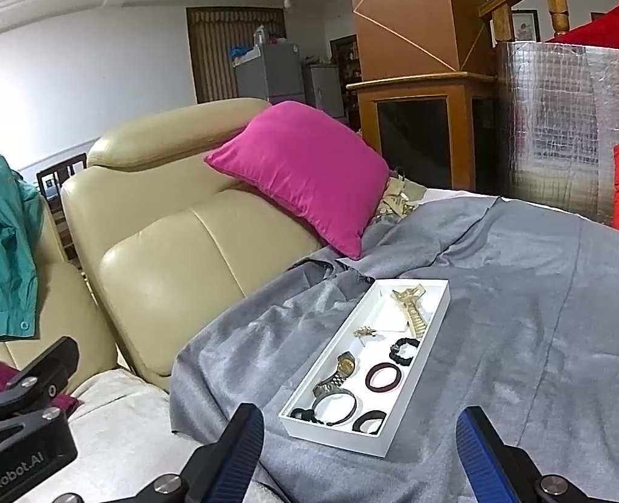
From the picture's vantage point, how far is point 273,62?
4194 mm

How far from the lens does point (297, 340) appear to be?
1.988ft

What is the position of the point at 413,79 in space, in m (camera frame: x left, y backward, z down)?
(-0.310, -1.076, -0.558)

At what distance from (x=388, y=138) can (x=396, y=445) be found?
1.10 metres

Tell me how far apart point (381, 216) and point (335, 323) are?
1.234 ft

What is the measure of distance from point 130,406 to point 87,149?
3.85 metres

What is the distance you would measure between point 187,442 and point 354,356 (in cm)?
28.1

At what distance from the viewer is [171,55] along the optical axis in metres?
3.89

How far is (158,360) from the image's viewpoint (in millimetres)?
670

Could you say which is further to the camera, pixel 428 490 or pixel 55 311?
pixel 55 311

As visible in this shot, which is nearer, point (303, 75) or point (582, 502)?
point (582, 502)

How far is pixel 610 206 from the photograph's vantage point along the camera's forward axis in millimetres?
926

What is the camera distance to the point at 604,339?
0.45m

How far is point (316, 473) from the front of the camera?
15.35 inches

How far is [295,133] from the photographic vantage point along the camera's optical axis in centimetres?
83.2

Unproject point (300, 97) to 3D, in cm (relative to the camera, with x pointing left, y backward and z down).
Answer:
(15.3, -457.0, -199.7)

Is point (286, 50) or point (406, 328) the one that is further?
point (286, 50)

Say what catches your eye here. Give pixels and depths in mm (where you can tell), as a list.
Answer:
- pink cushion [302, 173]: 788 mm
- grey cloth [594, 343]: 444 mm
- wristwatch [341, 372]: 512 mm
- beige leather sofa [180, 253]: 722 mm
- white tray [429, 325]
- small gold brooch [366, 332]: 587 mm
